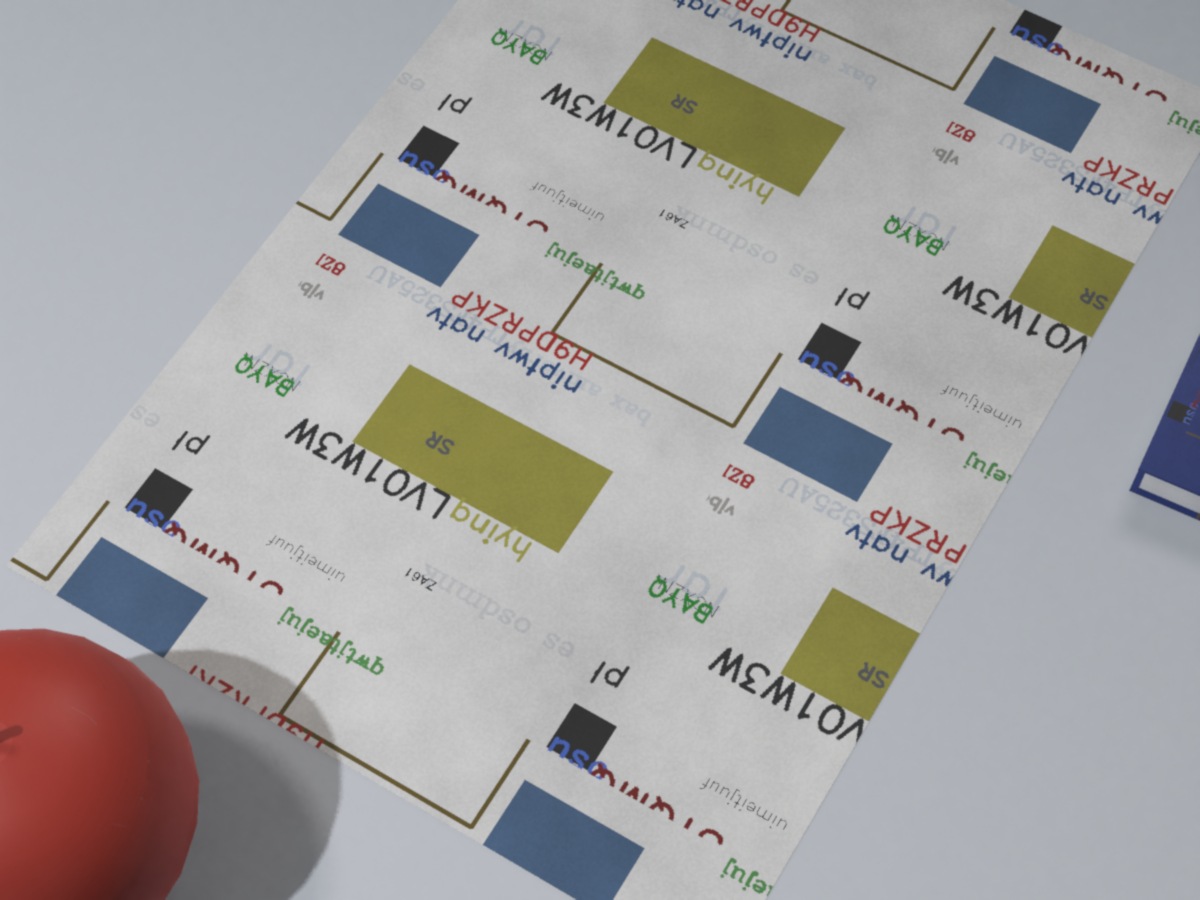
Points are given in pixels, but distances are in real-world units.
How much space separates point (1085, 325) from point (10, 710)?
30.2 centimetres

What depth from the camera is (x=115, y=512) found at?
1.938 ft

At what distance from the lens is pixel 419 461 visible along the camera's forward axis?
597 millimetres

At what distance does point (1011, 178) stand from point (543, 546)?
173 millimetres

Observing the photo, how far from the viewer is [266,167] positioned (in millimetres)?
643

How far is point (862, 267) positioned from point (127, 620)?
0.22 m

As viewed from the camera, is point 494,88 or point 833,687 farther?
point 494,88

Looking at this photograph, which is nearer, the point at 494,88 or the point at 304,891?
the point at 304,891

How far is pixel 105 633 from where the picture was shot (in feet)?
1.89

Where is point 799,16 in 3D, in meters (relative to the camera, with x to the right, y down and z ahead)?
(0.059, -0.127, 0.667)

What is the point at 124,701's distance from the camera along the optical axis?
0.50 m

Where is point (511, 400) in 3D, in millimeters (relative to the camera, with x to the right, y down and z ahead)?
(-24, -13, 606)

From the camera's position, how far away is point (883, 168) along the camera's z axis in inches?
25.23

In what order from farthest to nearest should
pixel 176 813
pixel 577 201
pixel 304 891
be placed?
pixel 577 201 → pixel 304 891 → pixel 176 813

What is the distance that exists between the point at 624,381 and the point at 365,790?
13.1 centimetres

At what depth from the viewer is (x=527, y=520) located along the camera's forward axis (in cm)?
58.9

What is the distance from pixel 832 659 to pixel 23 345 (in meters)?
0.23

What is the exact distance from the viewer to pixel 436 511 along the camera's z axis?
23.24 inches

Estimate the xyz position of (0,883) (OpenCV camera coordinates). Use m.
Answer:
(-0.126, 0.091, 0.480)

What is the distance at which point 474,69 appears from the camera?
658mm

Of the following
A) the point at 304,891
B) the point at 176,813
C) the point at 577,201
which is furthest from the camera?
the point at 577,201

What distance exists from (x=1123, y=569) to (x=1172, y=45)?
0.562 feet

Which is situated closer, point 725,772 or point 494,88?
point 725,772
